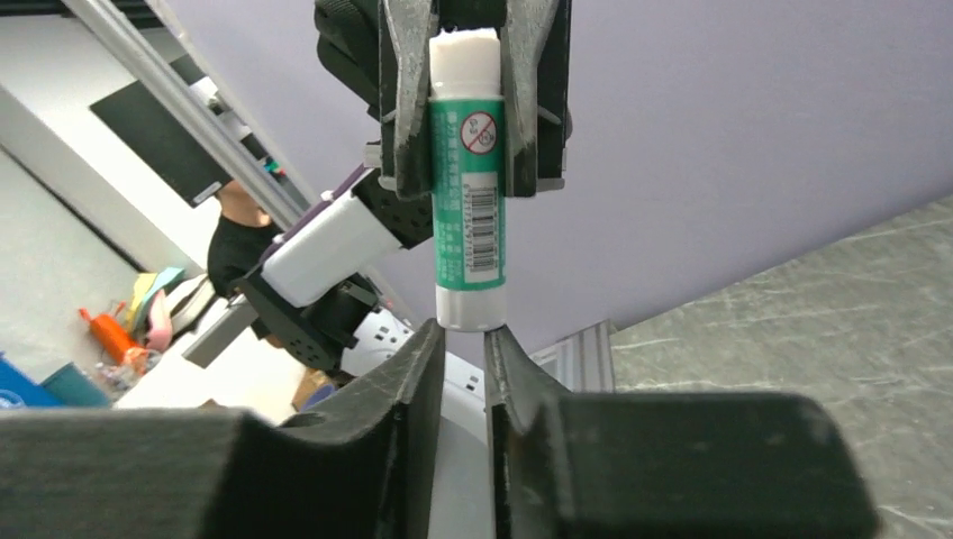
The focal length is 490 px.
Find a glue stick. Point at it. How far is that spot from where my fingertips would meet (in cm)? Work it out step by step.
Where the fingertips would meet: pixel (466, 328), depth ≈ 14.9 cm
Glue stick: pixel (464, 51), depth ≈ 11.3 cm
Ahead = object depth - fingertip depth = 11.3 - 14.9 = -3.6 cm
Right of the fingertips ≈ 0.1 cm
Down from the fingertips ≈ -6.9 cm
Distance = √(ahead² + right² + down²) = √((-3.6)² + 0.1² + (-6.9)²) = 7.8 cm
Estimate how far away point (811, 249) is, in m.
0.669
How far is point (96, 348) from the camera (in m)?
2.460
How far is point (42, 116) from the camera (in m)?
2.514
